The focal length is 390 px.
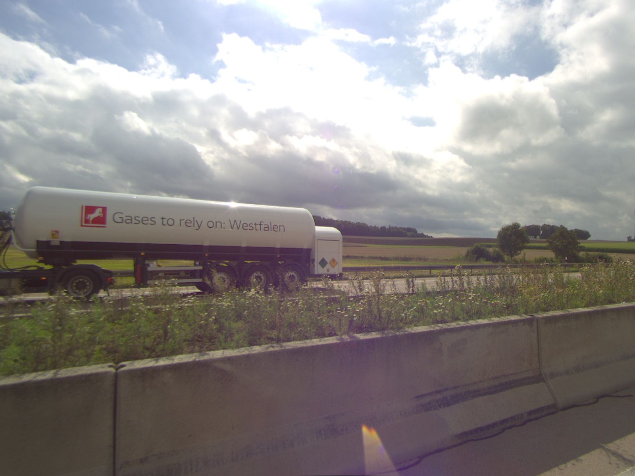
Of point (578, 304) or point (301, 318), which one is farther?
point (578, 304)

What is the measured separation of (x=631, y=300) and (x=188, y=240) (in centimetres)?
1233

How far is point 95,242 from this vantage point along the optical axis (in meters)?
12.6

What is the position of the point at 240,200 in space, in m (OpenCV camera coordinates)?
(-2.88, -1.36, 14.96)

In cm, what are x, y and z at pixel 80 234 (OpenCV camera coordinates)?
(-798, -12, 1382)

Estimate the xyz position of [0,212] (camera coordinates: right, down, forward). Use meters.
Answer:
(-8.56, -0.66, 11.25)

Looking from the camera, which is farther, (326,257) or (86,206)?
(326,257)

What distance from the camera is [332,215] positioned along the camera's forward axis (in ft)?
53.4

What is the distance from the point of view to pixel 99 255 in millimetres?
13114

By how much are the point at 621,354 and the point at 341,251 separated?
12323 millimetres

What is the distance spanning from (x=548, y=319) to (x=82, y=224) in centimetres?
1296

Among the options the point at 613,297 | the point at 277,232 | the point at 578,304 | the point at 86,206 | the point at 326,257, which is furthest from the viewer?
the point at 326,257

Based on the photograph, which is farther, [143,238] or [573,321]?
[143,238]

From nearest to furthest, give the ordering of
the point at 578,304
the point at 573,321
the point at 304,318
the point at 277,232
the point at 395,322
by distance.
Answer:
the point at 304,318, the point at 395,322, the point at 573,321, the point at 578,304, the point at 277,232

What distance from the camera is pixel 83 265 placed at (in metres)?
12.7

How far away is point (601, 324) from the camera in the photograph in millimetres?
4136

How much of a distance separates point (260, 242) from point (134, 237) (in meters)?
4.18

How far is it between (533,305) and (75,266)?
490 inches

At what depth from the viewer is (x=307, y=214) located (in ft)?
51.7

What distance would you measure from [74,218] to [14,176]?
211cm

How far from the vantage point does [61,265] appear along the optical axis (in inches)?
494

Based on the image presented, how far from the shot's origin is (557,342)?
3.77 meters

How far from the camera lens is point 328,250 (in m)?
16.2
